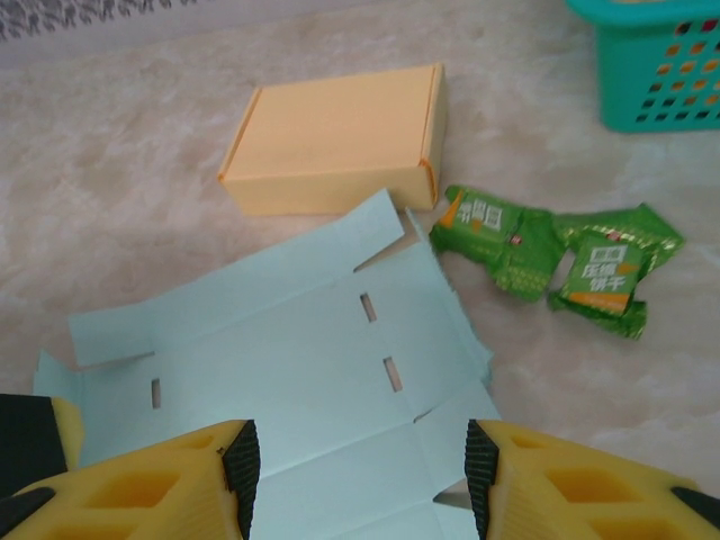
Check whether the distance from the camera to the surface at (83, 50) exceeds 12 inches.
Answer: yep
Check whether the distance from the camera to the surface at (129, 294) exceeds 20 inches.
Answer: nope
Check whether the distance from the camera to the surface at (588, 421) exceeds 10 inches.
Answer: nope
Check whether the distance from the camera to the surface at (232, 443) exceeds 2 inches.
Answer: yep
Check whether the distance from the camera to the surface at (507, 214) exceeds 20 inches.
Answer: nope
